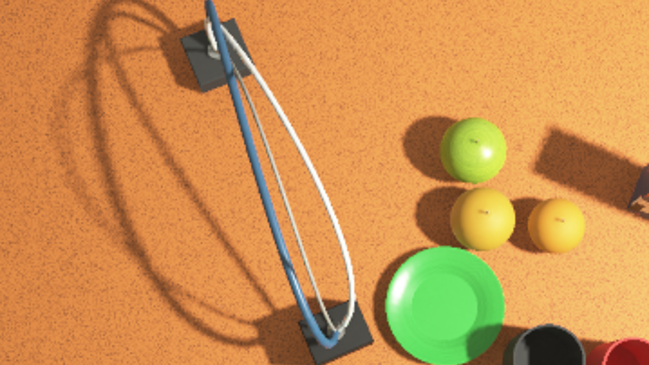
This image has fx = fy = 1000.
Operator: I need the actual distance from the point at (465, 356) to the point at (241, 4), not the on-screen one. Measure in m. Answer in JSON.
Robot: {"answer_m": 0.55}
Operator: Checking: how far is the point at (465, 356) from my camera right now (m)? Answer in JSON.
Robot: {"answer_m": 1.21}
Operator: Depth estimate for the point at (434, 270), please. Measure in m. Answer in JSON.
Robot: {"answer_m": 1.25}
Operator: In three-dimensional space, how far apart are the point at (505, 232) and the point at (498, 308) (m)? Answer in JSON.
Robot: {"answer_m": 0.10}
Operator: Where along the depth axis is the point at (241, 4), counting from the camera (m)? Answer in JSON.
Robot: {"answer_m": 1.34}
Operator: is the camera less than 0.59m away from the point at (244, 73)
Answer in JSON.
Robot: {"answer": false}
